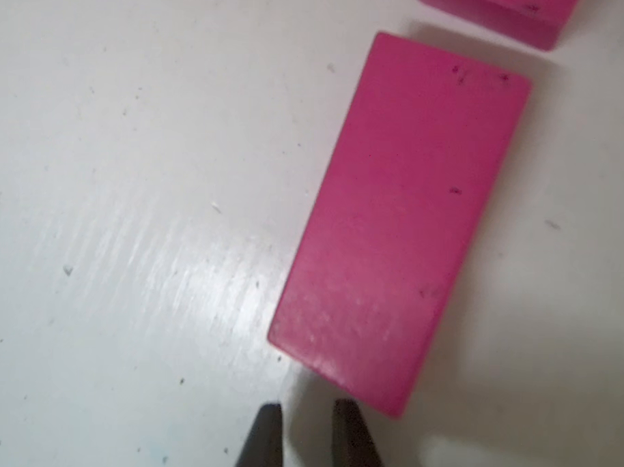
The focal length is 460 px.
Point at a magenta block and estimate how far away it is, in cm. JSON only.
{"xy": [402, 223], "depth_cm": 8.4}
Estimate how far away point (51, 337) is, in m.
0.127
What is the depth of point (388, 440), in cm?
9.8
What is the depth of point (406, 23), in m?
0.099
